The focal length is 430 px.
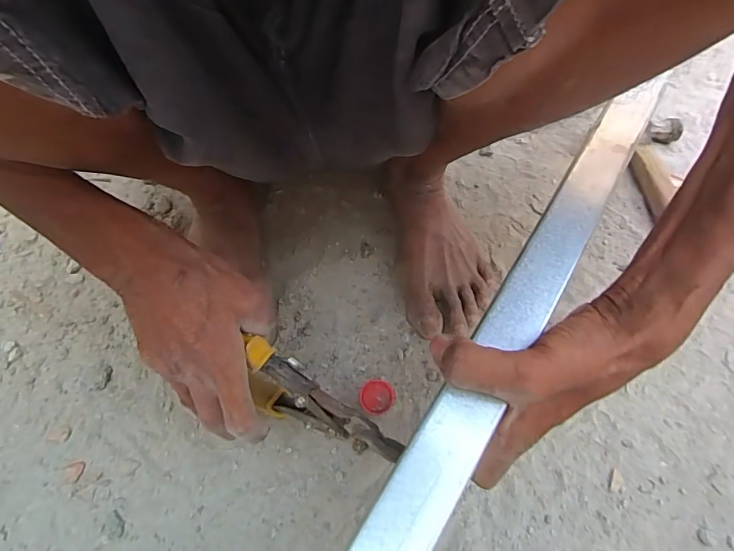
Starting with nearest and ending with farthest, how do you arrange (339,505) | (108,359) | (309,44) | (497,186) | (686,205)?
(686,205) < (309,44) < (339,505) < (108,359) < (497,186)

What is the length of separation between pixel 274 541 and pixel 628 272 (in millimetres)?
325

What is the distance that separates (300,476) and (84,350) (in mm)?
247

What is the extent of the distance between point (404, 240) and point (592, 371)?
25.7 centimetres

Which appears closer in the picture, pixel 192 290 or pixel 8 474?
pixel 192 290

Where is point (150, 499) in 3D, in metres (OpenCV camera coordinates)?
(-0.180, 0.186, 0.354)

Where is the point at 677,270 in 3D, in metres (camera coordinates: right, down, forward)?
(0.162, -0.003, 0.222)

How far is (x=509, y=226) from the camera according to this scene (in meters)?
0.497

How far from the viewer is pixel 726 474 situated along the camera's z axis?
0.373m

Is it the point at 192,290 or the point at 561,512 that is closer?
the point at 192,290

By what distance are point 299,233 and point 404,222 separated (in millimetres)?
124

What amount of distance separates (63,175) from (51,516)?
0.932ft

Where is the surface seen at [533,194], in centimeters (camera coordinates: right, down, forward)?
(20.4, -9.9, 52.0)

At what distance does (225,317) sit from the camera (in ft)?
0.920

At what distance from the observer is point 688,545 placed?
346 millimetres

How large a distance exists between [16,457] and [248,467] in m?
0.203

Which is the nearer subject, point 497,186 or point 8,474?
point 8,474

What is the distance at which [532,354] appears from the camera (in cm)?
21.2

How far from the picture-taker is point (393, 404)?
39.5 cm

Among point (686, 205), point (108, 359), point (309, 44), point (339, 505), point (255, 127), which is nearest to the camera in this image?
point (686, 205)

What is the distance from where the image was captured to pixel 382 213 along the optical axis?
1.648 feet

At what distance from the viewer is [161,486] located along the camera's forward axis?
359 mm

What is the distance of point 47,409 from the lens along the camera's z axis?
1.280 ft
